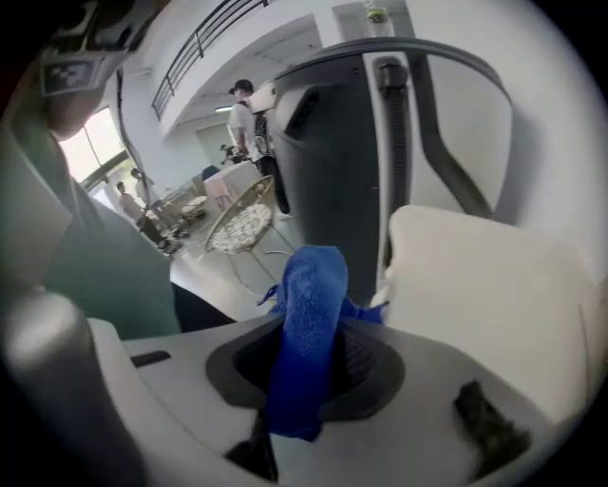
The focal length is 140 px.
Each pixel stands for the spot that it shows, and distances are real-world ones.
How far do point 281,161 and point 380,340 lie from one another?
438 millimetres

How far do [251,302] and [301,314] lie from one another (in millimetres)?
1158

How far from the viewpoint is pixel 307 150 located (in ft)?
0.988

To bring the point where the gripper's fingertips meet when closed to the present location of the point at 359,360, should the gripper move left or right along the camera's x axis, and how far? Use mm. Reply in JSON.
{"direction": "right", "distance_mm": 36}

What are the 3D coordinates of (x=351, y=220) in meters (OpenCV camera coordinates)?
(0.119, -0.062, 0.366)

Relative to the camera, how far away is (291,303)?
0.282 ft

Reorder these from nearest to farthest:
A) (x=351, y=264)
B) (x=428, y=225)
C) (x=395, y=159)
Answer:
1. (x=428, y=225)
2. (x=395, y=159)
3. (x=351, y=264)

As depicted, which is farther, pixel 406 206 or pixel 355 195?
pixel 355 195

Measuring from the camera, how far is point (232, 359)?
0.153 feet

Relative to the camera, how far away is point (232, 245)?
0.691 meters

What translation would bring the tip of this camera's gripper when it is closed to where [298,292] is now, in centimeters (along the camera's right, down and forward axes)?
(0.3, -2.3, -2.0)

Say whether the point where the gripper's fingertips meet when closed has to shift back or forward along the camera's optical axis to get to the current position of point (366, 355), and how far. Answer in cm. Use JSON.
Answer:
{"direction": "back", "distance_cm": 4.9}

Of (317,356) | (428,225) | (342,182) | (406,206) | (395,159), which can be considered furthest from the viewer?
(342,182)

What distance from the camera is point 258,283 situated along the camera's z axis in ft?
3.764

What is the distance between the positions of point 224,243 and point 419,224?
0.819 meters

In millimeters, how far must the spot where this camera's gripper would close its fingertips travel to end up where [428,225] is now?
186

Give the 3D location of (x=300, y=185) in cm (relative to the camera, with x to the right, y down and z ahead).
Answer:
(-1.5, -16.3, 38.0)

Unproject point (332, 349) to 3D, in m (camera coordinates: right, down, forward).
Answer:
(0.016, 0.066, 0.076)

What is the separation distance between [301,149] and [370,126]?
161 millimetres

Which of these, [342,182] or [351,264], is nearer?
[342,182]

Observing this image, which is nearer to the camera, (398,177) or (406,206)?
(406,206)

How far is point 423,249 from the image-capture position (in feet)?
0.429

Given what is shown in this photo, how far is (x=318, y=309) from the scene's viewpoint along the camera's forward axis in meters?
0.082

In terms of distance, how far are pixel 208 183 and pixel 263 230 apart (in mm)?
1687

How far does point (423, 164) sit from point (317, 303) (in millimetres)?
321

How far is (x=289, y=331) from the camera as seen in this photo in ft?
0.258

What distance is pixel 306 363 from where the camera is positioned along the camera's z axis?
6.9 cm
